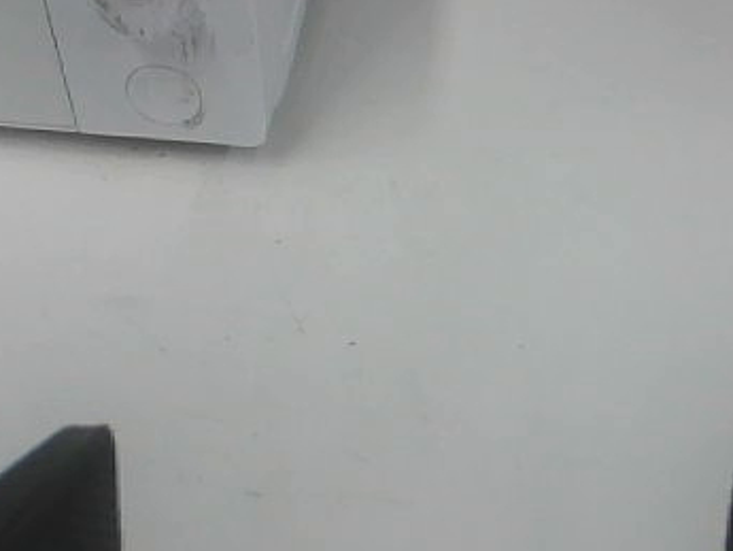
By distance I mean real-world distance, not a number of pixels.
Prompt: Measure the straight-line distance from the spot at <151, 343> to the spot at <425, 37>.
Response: 10.0 inches

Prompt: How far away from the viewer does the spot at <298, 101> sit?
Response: 22.6 inches

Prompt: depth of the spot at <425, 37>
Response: 24.0 inches

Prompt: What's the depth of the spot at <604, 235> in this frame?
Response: 20.1 inches

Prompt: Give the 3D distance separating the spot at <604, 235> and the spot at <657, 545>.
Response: 6.3 inches

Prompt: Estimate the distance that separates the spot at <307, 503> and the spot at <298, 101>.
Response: 9.4 inches

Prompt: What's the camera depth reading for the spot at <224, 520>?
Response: 16.3 inches

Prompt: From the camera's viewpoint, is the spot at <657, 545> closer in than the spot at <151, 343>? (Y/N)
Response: Y

